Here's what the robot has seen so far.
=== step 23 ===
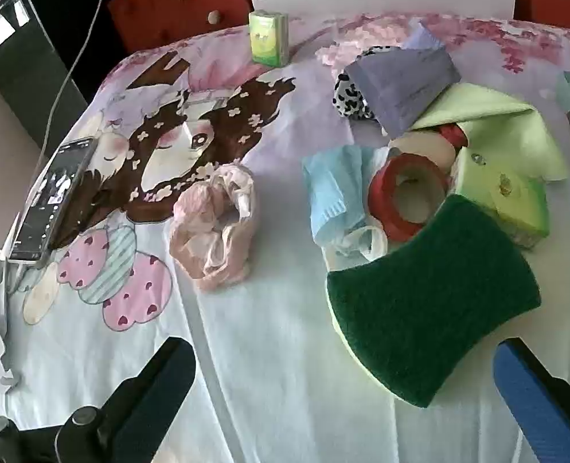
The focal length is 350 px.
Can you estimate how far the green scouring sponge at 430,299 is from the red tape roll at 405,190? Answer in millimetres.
It comes to 101 mm.
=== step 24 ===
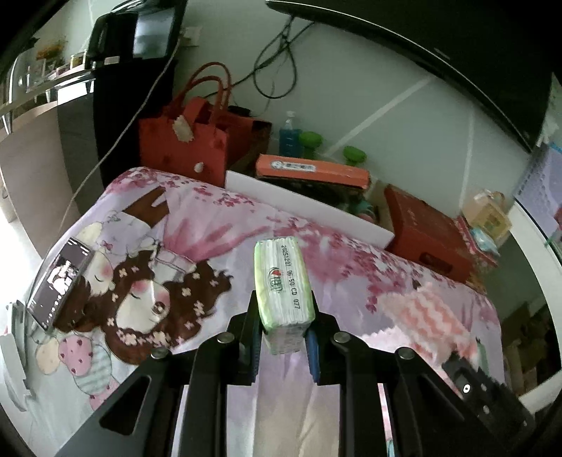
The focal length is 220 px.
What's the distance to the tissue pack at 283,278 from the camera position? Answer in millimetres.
Somewhere near 96 mm.
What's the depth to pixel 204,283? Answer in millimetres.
The camera is 295 mm from pixel 204,283.
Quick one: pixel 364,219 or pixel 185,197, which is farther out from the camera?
That would be pixel 364,219.
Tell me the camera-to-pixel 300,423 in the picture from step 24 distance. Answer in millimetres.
Its depth is about 189 mm.
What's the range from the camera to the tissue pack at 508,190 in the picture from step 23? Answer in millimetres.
Somewhere near 178 mm.
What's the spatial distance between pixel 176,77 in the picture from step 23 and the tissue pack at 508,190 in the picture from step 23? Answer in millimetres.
I get 411 mm.
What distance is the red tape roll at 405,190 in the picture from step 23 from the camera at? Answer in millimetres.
Close to 229 mm.
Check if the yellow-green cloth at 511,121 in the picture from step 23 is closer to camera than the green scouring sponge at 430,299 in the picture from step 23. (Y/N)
N
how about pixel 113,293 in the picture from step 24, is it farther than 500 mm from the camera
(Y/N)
N
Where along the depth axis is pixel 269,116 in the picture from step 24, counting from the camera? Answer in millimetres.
About 630 mm.
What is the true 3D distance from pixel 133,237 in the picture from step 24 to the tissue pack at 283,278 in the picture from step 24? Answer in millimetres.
The distance is about 319 mm.
